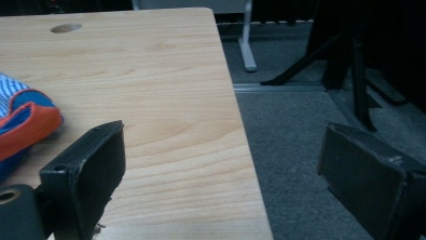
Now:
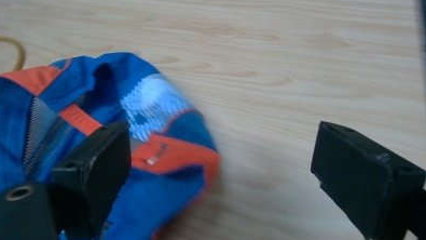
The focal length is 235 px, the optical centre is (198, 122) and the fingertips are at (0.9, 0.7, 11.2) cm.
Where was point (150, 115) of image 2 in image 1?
out of view
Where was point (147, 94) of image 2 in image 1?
out of view
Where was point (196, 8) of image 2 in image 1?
[52, 43]
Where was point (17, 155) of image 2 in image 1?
out of view
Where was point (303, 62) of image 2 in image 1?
[143, 59]
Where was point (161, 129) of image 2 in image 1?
[2, 116]
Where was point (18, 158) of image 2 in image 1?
out of view
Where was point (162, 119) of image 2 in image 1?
[3, 107]
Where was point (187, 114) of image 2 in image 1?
[26, 91]
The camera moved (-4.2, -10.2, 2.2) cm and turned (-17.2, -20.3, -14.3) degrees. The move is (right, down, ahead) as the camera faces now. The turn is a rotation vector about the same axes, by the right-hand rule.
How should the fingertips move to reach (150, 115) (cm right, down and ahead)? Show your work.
Same point in image 1: out of view, so can't triangulate
Depth by eye ≈ 19.3 cm
Right of the camera = (x − centre x) × depth / focal length = (150 − 198) × 19.3 / 235 = -3.9 cm
Down from the camera = (y − centre y) × depth / focal length = (115 − 122) × 19.3 / 235 = -0.6 cm
From the fingertips = (right, down, depth) − fingertips = (-3.9, -0.6, 19.3) − (0.9, 0.7, 11.2) = (-4.8, -1.3, 8.1) cm
Is that point where the fingertips would close? no
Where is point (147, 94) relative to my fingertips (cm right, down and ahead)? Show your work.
Same point in image 1: out of view, so can't triangulate
Depth by eye ≈ 19.1 cm
Right of the camera = (x − centre x) × depth / focal length = (147 − 198) × 19.1 / 235 = -4.1 cm
Down from the camera = (y − centre y) × depth / focal length = (94 − 122) × 19.1 / 235 = -2.3 cm
From the fingertips = (right, down, depth) − fingertips = (-4.1, -2.3, 19.1) − (0.9, 0.7, 11.2) = (-5.0, -3.0, 7.9) cm
Is that point where the fingertips would close? no
